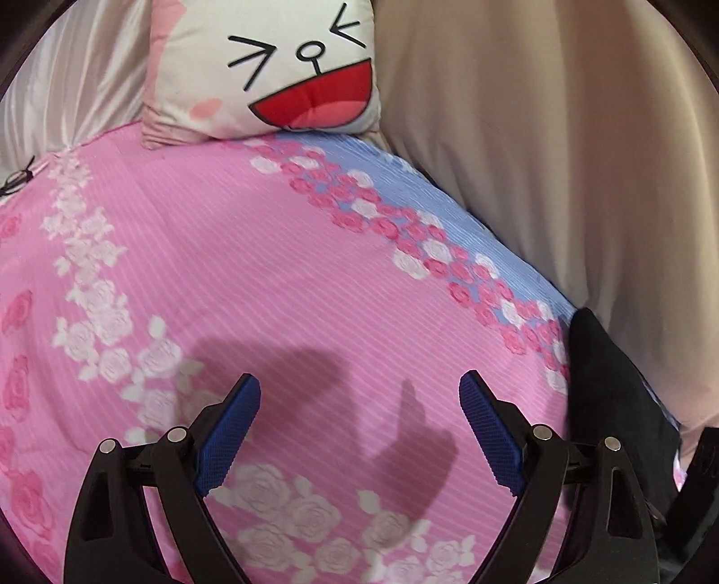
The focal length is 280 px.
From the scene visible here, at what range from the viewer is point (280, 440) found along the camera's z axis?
0.117 m

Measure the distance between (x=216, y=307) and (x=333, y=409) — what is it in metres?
0.088

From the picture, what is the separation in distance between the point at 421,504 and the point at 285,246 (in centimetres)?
19.5

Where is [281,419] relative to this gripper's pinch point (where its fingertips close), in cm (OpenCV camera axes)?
(-3.9, 2.3, -0.7)

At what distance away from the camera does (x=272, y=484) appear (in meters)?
0.102

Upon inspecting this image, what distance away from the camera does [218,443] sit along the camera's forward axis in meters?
0.070

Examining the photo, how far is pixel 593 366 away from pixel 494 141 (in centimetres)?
29.8

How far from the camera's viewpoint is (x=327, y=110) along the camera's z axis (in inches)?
12.72

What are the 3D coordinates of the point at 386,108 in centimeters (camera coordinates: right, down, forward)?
(4.0, -31.0, 36.8)

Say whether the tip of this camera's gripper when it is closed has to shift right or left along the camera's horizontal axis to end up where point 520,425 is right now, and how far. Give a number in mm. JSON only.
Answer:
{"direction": "right", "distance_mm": 52}

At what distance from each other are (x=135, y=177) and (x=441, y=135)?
38.6 centimetres

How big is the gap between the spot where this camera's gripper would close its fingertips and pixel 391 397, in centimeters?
3.8

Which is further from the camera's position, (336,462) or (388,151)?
(388,151)

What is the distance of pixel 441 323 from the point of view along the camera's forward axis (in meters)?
0.215

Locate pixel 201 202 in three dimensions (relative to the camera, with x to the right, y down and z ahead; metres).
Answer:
(-0.137, -0.086, 0.201)

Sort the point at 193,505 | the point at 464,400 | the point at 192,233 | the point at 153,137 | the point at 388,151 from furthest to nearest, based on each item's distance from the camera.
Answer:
the point at 388,151
the point at 153,137
the point at 192,233
the point at 464,400
the point at 193,505

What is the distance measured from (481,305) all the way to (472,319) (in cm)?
2.9

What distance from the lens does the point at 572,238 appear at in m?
0.293

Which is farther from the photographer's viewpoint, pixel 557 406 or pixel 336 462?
pixel 557 406

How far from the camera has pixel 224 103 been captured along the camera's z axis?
0.241 m

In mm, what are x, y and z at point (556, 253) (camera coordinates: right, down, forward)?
(278, -69, 323)

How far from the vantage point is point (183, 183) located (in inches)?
8.17

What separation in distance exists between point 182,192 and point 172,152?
0.338 ft

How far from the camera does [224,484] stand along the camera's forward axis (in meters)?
0.093

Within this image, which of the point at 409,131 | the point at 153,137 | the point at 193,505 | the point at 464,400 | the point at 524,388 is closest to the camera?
the point at 193,505

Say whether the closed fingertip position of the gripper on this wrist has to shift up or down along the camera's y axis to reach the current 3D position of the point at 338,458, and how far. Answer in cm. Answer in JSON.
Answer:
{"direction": "down", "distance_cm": 4.2}
